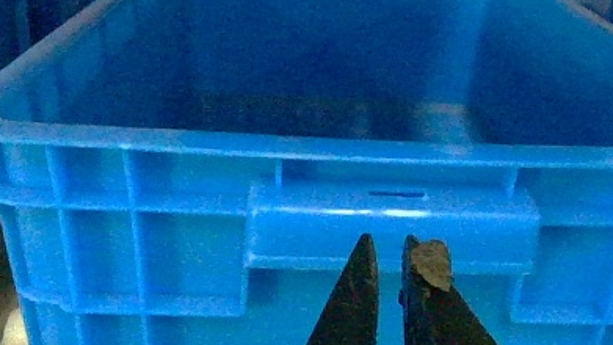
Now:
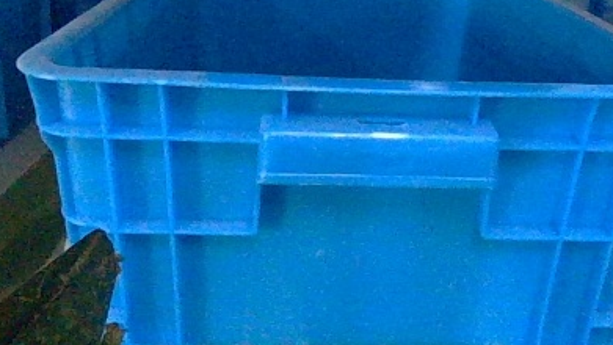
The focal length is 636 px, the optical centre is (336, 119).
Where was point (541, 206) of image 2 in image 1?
[583, 285]
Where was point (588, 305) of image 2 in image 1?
out of view
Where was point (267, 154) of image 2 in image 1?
[256, 233]
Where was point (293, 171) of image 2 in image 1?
[288, 254]
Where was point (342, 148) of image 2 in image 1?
[348, 228]
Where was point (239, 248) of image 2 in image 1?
[223, 328]
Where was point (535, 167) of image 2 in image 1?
[579, 243]
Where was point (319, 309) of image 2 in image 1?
out of view
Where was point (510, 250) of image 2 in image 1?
[543, 332]
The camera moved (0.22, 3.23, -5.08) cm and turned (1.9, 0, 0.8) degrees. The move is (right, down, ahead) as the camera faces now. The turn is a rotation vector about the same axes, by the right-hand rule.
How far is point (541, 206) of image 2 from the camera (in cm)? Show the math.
In image 1: (583, 285)
Lens distortion: small
With the camera's turn undone = (583, 285) rotated by (-1.9, 0, -0.8) degrees = (588, 304)
Parallax in y = 304 − 206 = 98 px
Pixels from centre = 304 − 119 = 185 px
Depth = (focal length × move down − pixels from centre × move ahead) ÷ parallax = (636 × 3.23 − 185 × (-5.08)) ÷ 98 = (2054.28 − (-939.8)) ÷ 98 = 2994.08 ÷ 98 = 30.6 cm
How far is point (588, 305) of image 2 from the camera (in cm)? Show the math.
In image 1: out of view, so can't triangulate
Depth by eye ≈ 32.3 cm
